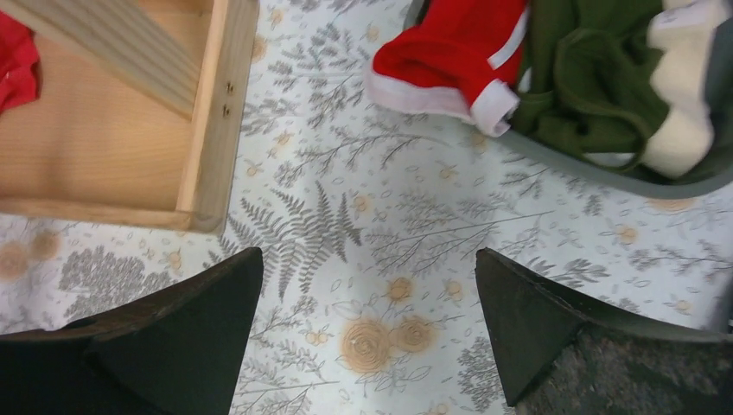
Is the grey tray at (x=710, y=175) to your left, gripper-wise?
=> no
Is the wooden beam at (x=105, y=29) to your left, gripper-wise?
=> yes
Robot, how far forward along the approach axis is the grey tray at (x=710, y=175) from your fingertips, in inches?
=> about 3.7 inches
